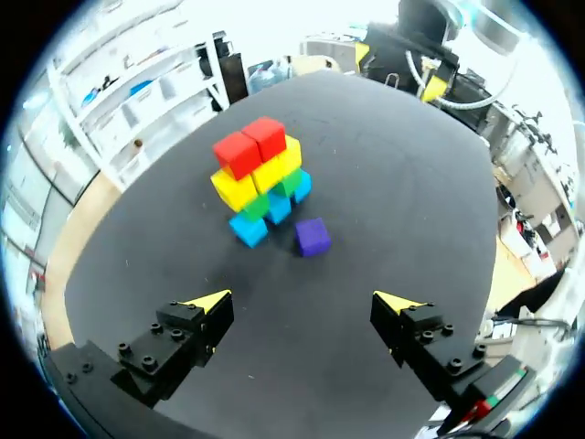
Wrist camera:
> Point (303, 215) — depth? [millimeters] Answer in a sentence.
Point (303, 215) appears at a camera distance of 251 mm.
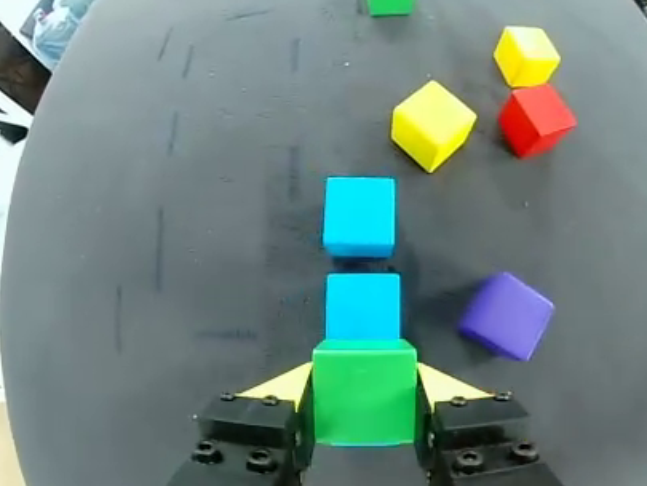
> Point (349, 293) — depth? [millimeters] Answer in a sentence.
Point (349, 293) appears at a camera distance of 137 mm.
